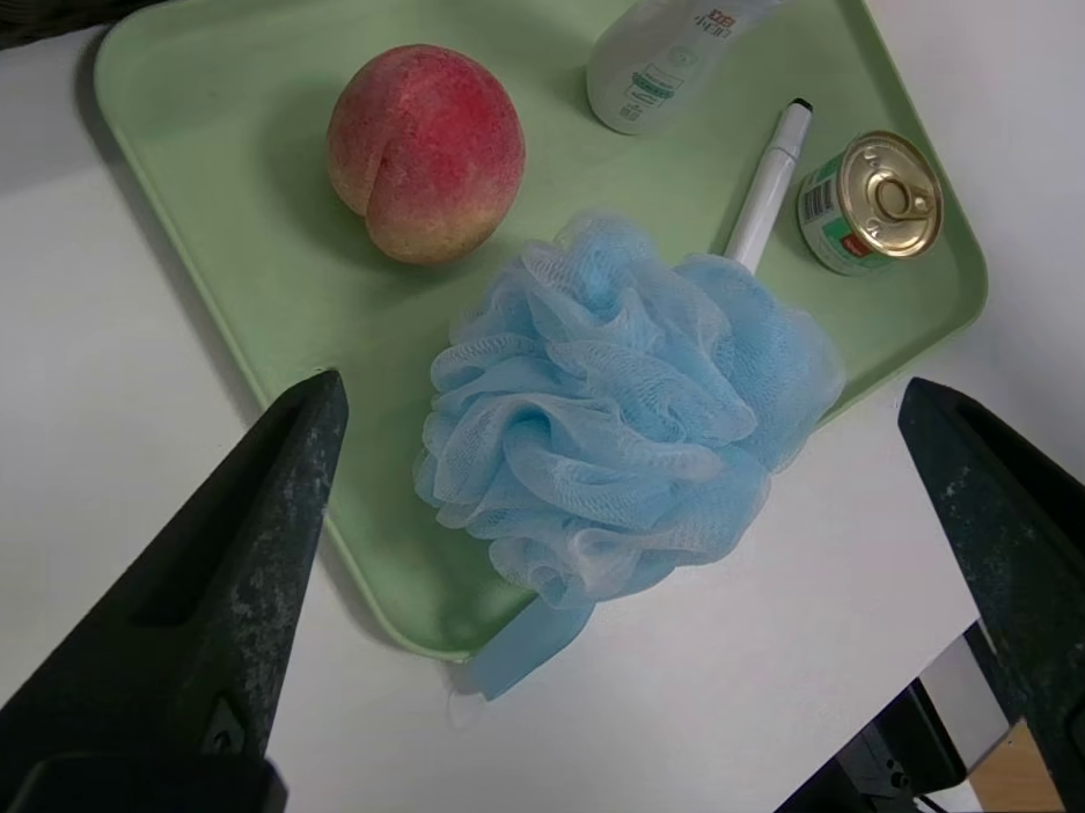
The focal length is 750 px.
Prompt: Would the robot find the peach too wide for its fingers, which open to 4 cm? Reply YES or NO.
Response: YES

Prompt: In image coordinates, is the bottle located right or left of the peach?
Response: right

